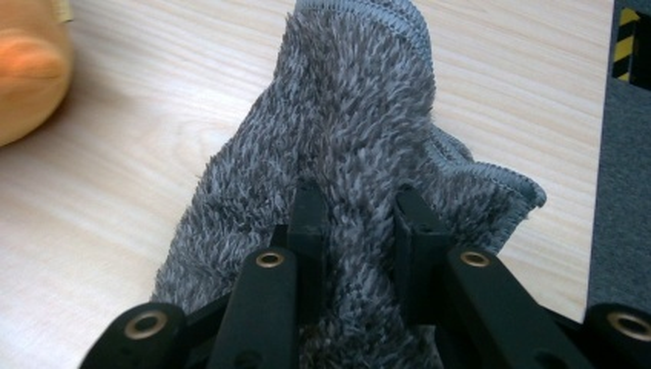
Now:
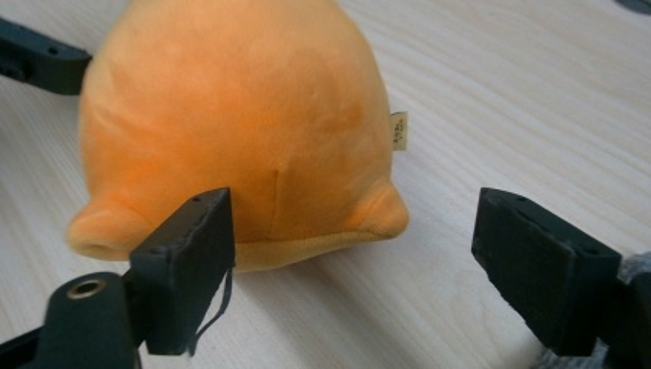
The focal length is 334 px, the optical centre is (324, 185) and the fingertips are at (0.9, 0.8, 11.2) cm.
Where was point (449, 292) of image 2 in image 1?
[172, 143]
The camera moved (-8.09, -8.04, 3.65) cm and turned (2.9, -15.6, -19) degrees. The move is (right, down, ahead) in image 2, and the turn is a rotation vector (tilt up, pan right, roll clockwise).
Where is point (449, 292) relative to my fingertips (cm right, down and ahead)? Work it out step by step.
Match in image 1: (172, 143)
Lens distortion: small
Without the rotation = (172, 143) rotated by (-2.9, 15.6, 19) degrees = (288, 133)
Parallax in x = 288 - 449 = -161 px
Pixels from centre = 288 - 324 = -36 px
Depth = (focal length * move right - pixels from centre * move ahead) / parallax = (334 * (-8.09) - (-36) * 3.65) / (-161) = (-2702.06 - (-131.4)) / (-161) = -2570.66 / (-161) = 16.0 cm
Right of the camera = (x - centre x) * depth / focal length = (449 - 324) * 16.0 / 334 = 6.0 cm
Down from the camera = (y - centre y) * depth / focal length = (292 - 185) * 16.0 / 334 = 5.1 cm
From the fingertips = (right, down, depth) - fingertips = (6.0, 5.1, 16.0) - (0.9, 0.8, 11.2) = (5.1, 4.3, 4.8) cm
Would closing now pinch that exact spot? no
